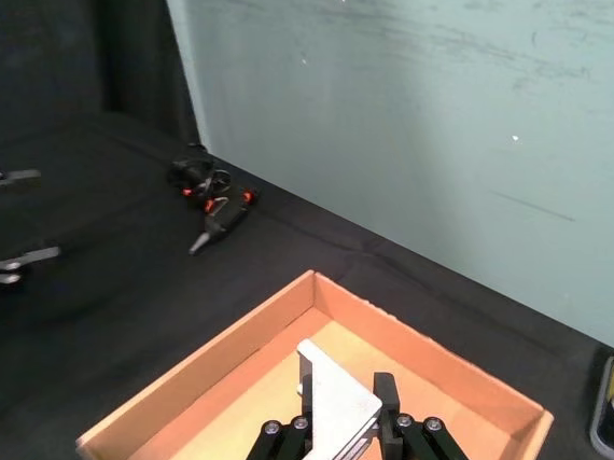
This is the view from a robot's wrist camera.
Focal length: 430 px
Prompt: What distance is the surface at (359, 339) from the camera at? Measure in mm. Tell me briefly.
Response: Relative to the camera, the surface at (359, 339) sits at a depth of 347 millimeters.

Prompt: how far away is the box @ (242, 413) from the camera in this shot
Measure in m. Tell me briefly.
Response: The box @ (242, 413) has a depth from the camera of 0.293 meters.

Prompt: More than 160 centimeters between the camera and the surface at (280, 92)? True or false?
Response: false

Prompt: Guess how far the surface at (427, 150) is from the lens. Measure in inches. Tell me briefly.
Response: The distance from the camera to the surface at (427, 150) is 26.9 inches.

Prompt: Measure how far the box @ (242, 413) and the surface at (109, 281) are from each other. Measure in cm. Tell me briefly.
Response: As the crow flies, the box @ (242, 413) to the surface at (109, 281) is 19.4 centimeters.

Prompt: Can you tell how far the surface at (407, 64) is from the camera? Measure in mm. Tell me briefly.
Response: The distance from the camera to the surface at (407, 64) is 643 millimeters.

